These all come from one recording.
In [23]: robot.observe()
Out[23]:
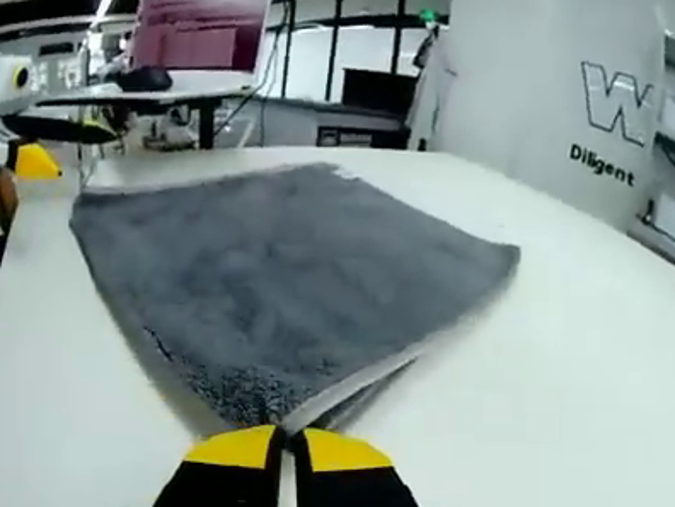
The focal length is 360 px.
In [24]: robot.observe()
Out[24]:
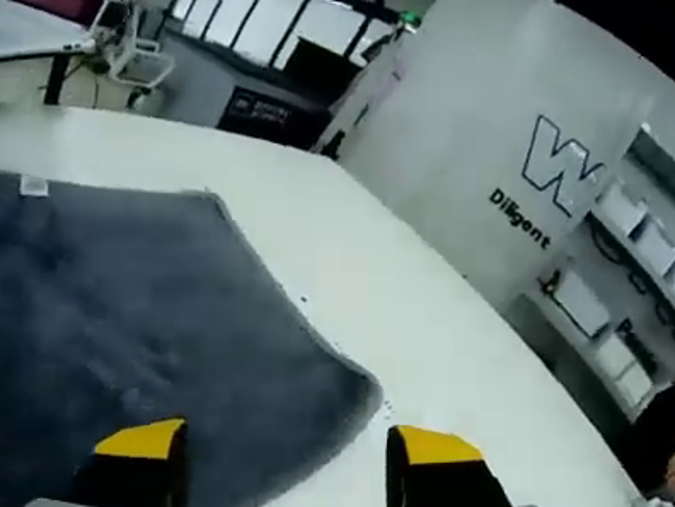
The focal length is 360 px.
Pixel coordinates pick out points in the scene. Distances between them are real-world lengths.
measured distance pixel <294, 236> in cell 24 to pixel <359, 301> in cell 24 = 5.5 inches
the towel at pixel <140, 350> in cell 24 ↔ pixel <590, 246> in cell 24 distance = 99.7 inches
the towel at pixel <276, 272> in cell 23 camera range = 10.0 inches
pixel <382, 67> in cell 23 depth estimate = 147.2 inches
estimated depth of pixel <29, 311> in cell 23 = 6.8 inches
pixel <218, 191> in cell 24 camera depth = 20.8 inches
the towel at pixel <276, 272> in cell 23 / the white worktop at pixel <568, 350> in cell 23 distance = 9.7 inches
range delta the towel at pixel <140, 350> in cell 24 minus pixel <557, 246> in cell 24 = -55.9 inches
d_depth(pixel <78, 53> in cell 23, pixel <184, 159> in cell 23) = 135.7 inches
